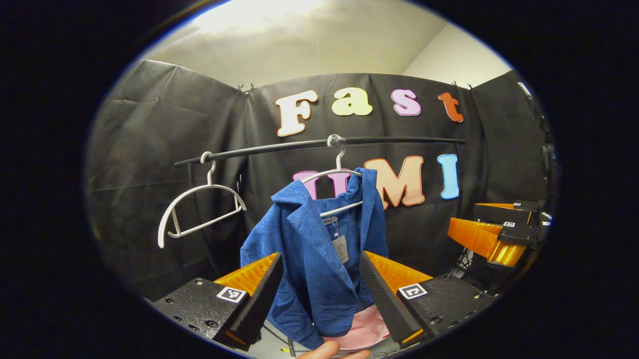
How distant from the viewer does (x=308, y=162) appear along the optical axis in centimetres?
82.4

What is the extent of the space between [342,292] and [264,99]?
116.5 centimetres

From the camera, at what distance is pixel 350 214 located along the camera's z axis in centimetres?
38.1

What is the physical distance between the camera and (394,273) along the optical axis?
0.090 metres

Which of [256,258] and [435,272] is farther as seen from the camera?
[435,272]

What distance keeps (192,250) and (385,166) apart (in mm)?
989

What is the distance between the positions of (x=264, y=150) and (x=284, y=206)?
16.5 cm

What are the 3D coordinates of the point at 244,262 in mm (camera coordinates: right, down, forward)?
(-118, 143, 204)

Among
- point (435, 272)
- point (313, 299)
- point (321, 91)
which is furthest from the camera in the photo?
point (321, 91)

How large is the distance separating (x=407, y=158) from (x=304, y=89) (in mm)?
756

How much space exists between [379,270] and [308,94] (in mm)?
1014

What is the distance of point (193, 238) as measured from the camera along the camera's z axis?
0.489m

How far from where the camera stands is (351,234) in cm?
37.0

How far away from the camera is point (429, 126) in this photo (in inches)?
27.00

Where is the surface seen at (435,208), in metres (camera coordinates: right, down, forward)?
(0.589, 0.149, 0.646)

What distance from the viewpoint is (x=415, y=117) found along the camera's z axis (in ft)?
2.362

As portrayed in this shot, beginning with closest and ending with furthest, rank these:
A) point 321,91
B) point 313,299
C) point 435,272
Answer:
point 313,299, point 435,272, point 321,91

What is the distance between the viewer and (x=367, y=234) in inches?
15.08

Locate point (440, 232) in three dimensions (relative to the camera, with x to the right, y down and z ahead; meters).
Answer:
(0.623, 0.291, 0.611)

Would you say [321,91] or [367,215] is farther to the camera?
[321,91]

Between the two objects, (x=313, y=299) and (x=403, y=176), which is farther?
(x=403, y=176)

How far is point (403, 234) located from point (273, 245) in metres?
0.748

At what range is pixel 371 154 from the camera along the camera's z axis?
2.461ft
